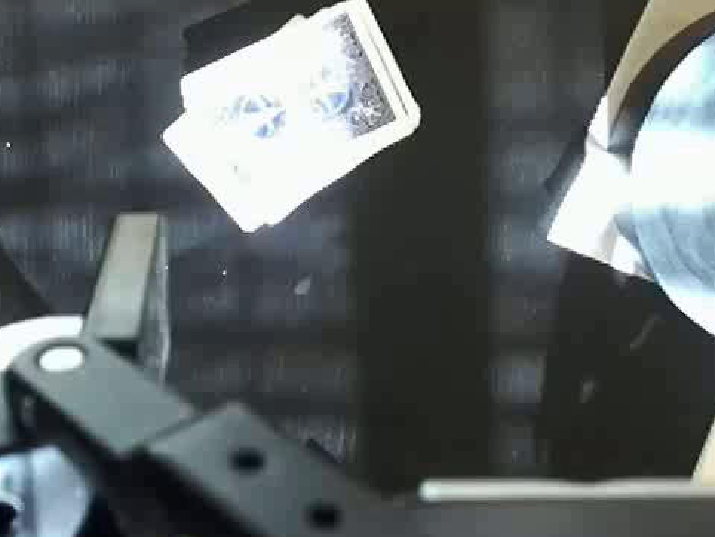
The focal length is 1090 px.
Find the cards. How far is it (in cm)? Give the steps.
Pixel: (290, 119)
Endpoints: (192, 175), (387, 45)
Size in the image = √((387 − 192)² + (175 − 45)²) = 234 px
True size ≈ 11.1 cm
Distance from the camera = focal length × true size / size in the image = 1090 × 11.1 / 234 = 51.7 cm
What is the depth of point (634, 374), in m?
0.518
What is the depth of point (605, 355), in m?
0.517
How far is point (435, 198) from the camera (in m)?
0.512
